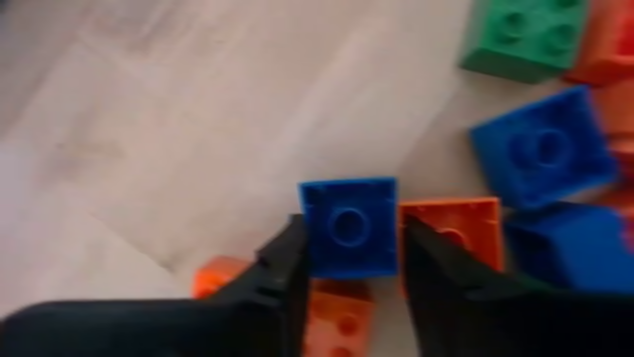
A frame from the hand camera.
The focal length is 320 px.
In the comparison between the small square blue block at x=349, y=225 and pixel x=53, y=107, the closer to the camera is the small square blue block at x=349, y=225.
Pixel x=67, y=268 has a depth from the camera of 13cm.
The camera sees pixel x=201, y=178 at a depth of 13cm.
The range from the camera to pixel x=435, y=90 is 13cm.
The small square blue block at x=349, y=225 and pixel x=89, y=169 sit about 11cm from each other.
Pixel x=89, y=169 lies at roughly 13cm from the camera.
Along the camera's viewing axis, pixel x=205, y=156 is 13cm out.
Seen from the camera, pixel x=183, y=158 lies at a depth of 13cm.
